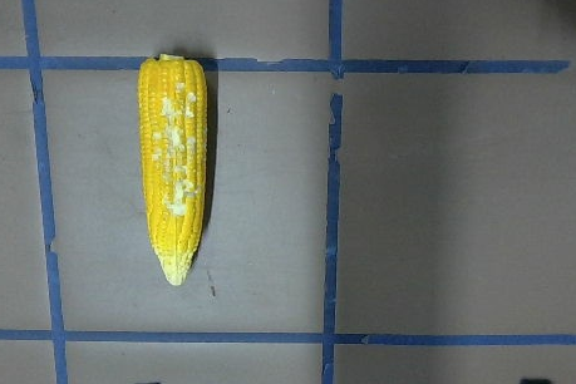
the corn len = 18 cm
